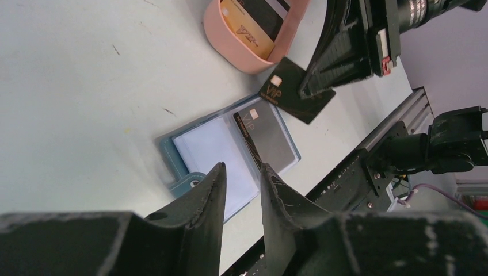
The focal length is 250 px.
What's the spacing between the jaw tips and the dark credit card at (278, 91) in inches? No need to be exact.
6

